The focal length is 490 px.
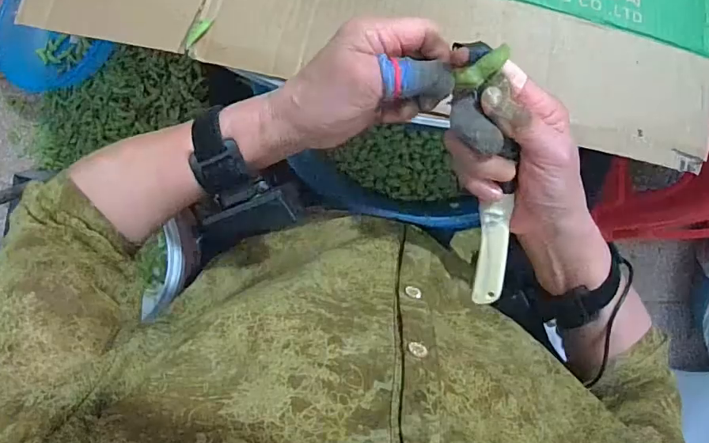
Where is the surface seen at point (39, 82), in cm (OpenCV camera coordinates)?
(-89.5, -35.1, 112.6)

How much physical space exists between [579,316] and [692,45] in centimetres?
28.0

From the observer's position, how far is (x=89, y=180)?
0.980ft

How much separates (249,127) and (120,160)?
0.305ft

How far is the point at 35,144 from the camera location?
1.13m

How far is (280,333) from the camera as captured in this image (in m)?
0.26

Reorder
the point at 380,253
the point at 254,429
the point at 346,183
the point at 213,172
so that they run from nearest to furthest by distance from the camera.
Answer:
the point at 254,429, the point at 213,172, the point at 380,253, the point at 346,183

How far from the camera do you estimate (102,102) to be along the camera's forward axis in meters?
1.07

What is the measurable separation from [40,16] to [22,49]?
3.343ft

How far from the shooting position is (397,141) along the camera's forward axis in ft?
1.99

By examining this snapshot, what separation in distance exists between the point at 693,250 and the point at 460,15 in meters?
1.03

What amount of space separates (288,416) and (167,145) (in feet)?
0.62

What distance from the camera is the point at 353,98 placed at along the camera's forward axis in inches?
10.87

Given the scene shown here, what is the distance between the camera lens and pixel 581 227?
0.31 metres

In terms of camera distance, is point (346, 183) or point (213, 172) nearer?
point (213, 172)

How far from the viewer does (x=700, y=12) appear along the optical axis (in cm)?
36.9

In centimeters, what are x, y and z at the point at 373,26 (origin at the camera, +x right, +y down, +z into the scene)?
(1.2, -11.8, 28.1)

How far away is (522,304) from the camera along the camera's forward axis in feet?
1.19

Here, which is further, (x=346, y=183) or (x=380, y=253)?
(x=346, y=183)

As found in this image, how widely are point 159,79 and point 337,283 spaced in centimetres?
93.6

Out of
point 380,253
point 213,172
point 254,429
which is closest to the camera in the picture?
point 254,429

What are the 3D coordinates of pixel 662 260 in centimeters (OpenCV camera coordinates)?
(79.1, 14.4, 108.2)
